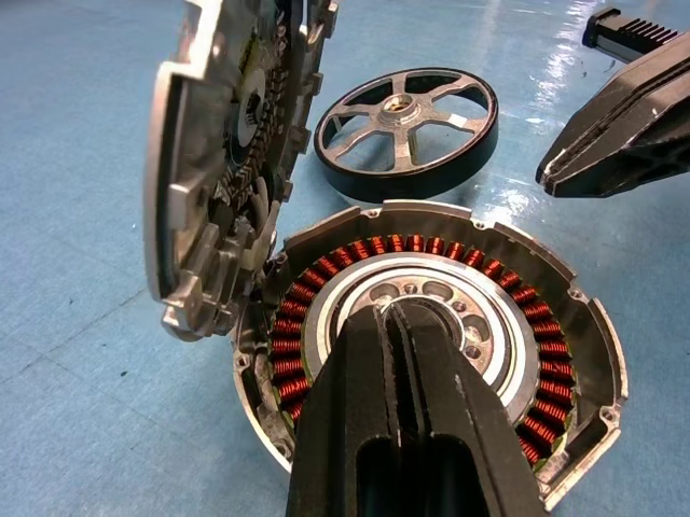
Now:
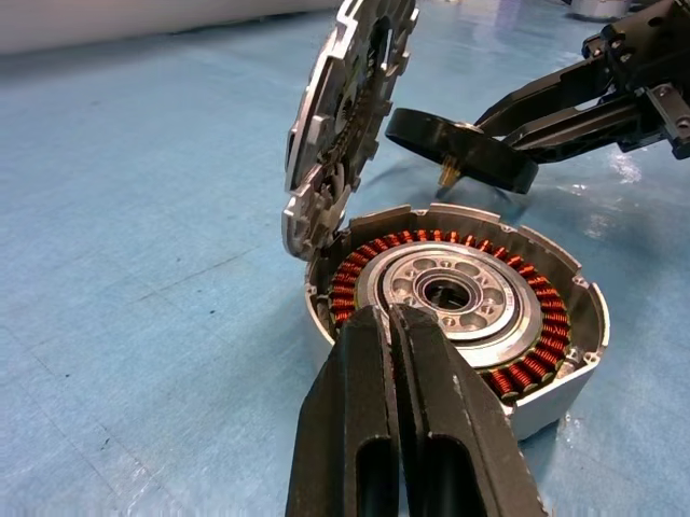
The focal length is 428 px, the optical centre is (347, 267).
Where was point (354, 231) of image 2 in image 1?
[291, 253]
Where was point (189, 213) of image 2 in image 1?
[81, 229]
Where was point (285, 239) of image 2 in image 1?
[185, 336]
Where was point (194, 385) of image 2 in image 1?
[107, 493]
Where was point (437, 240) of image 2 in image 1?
[397, 251]
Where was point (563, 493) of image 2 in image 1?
out of view
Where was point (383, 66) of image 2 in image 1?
[302, 30]
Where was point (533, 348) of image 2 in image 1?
[533, 400]
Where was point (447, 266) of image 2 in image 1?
[413, 292]
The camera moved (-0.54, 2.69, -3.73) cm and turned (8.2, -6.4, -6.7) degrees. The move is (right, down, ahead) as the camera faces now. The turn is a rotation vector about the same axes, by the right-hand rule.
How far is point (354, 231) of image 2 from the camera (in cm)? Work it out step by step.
Match in image 1: (291, 253)
Lens distortion: small
With the camera's turn undone = (291, 253) rotated by (-8.2, 6.4, 6.7) degrees = (337, 311)
Parallax in y = 311 - 231 = 80 px
Pixels from centre = 311 - 267 = 44 px
Depth = (focal length · move down - pixels from centre · move ahead) / parallax = (428 · 2.69 - 44 · (-3.73)) / 80 = (1151.32 - (-164.12)) / 80 = 1315.44 / 80 = 16.4 cm
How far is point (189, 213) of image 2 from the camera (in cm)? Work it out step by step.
Match in image 1: (81, 229)
Lens distortion: small
With the camera's turn undone = (81, 229) rotated by (-8.2, 6.4, 6.7) degrees = (147, 265)
Parallax in y = 265 - 213 = 52 px
Pixels from centre = 265 - 267 = -2 px
Depth = (focal length · move down - pixels from centre · move ahead) / parallax = (428 · 2.69 - (-2) · (-3.73)) / 52 = (1151.32 - 7.46) / 52 = 1143.86 / 52 = 22.0 cm
